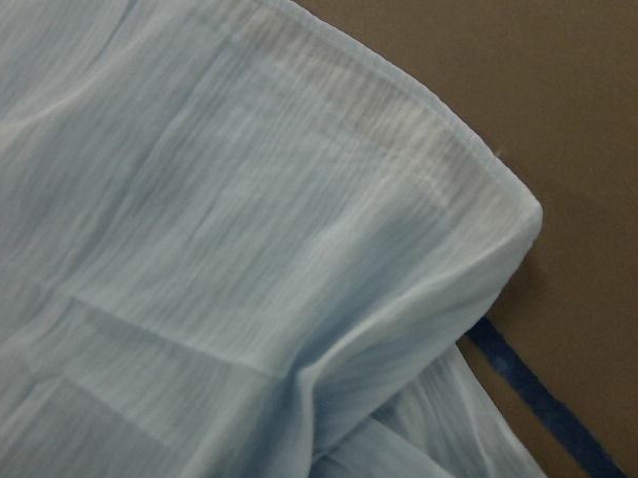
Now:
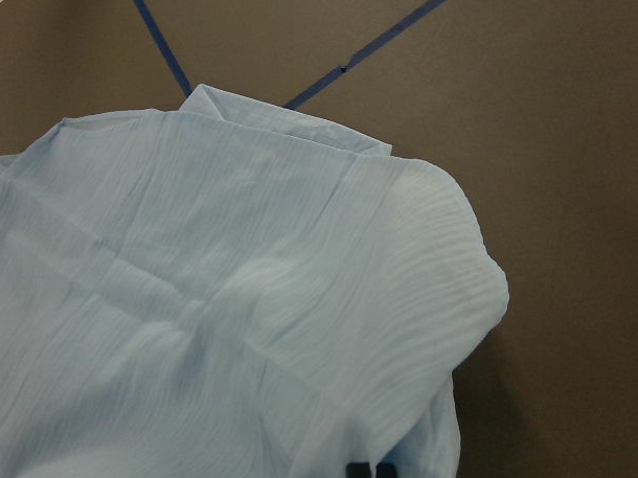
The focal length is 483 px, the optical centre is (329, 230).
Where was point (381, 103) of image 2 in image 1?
out of view
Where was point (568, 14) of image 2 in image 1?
out of view
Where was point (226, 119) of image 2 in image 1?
out of view
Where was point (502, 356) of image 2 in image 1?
out of view
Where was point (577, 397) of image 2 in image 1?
out of view
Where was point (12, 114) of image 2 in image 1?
out of view
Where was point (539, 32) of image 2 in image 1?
out of view
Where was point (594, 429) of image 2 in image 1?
out of view
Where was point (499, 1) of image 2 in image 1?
out of view
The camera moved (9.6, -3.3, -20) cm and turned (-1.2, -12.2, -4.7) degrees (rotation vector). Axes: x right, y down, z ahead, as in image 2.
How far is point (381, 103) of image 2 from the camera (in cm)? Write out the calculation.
Same point in image 1: out of view, so can't triangulate
Depth by eye ≈ 38.2 cm
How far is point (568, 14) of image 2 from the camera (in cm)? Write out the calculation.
Same point in image 1: out of view, so can't triangulate
Depth by eye ≈ 35.3 cm
